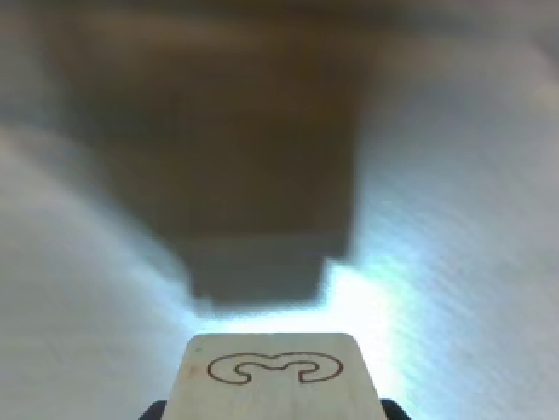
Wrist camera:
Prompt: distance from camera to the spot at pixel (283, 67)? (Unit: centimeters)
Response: 8.9 centimeters

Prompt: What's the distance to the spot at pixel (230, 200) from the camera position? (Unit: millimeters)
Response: 100 millimeters

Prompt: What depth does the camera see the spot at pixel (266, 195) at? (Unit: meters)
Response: 0.100 meters

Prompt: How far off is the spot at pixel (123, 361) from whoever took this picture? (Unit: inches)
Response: 4.7 inches

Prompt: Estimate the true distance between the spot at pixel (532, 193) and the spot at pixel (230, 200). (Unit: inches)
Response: 2.2 inches

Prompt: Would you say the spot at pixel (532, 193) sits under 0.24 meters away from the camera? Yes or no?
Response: yes

